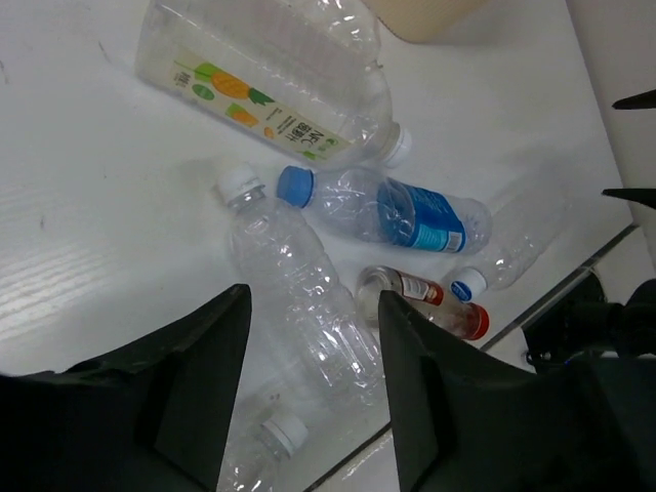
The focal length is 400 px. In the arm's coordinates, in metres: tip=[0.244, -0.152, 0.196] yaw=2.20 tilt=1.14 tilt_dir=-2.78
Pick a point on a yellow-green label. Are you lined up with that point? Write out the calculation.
Yellow-green label: at (203, 82)
Going straight down, the gripper lands at: (197, 309)
Error right in the picture ≈ -0.019 m
Error up in the picture ≈ 0.157 m
Picture right, in the arm's axes = (cos(yaw), sin(yaw)) = (cos(2.20), sin(2.20)) = (-0.589, 0.808)
Picture up, in the arm's axes = (-sin(yaw), cos(yaw)) = (-0.808, -0.589)
Move = error right × picture right + error up × picture up = -0.019 × (-0.589, 0.808) + 0.157 × (-0.808, -0.589) = (-0.116, -0.108) m
New position = tip + move = (0.244, -0.152) + (-0.116, -0.108) = (0.128, -0.260) m
Length of the move = √((-0.116)² + (-0.108)²) = 0.158 m
Lined up (within 0.02 m)? 0.158 ≥ 0.02, so no
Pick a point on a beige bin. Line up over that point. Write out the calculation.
Beige bin: at (415, 21)
Going straight down, the gripper lands at: (197, 309)
Error right in the picture ≈ 0.192 m
Error up in the picture ≈ 0.306 m
Picture right, in the arm's axes = (cos(yaw), sin(yaw)) = (cos(2.20), sin(2.20)) = (-0.589, 0.808)
Picture up, in the arm's axes = (-sin(yaw), cos(yaw)) = (-0.808, -0.589)
Move = error right × picture right + error up × picture up = 0.192 × (-0.589, 0.808) + 0.306 × (-0.808, -0.589) = (-0.360, -0.025) m
New position = tip + move = (0.244, -0.152) + (-0.360, -0.025) = (-0.116, -0.177) m
Length of the move = √((-0.360)² + (-0.025)²) = 0.361 m
Lined up before moving (within 0.02 m)? 0.361 ≥ 0.02, so no
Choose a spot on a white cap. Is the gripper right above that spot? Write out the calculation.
White cap: at (467, 286)
Going straight down, the gripper lands at: (197, 309)
Error right in the picture ≈ 0.266 m
Error up in the picture ≈ 0.032 m
Picture right, in the arm's axes = (cos(yaw), sin(yaw)) = (cos(2.20), sin(2.20)) = (-0.589, 0.808)
Picture up, in the arm's axes = (-sin(yaw), cos(yaw)) = (-0.808, -0.589)
Move = error right × picture right + error up × picture up = 0.266 × (-0.589, 0.808) + 0.032 × (-0.808, -0.589) = (-0.183, 0.196) m
New position = tip + move = (0.244, -0.152) + (-0.183, 0.196) = (0.061, 0.044) m
Length of the move = √((-0.183)² + 0.196²) = 0.268 m
Lined up (within 0.02 m)? 0.268 ≥ 0.02, so no
